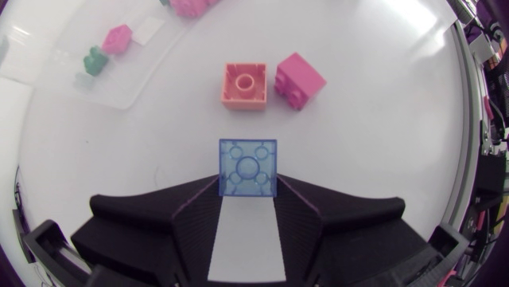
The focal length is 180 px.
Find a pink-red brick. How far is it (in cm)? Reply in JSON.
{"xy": [300, 80], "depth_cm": 11.3}
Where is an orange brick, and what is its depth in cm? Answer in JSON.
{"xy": [244, 85], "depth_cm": 13.2}
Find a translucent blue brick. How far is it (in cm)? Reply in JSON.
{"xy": [248, 168], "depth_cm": 9.8}
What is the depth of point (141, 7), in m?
0.192
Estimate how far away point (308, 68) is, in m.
0.114
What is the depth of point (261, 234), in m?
0.125
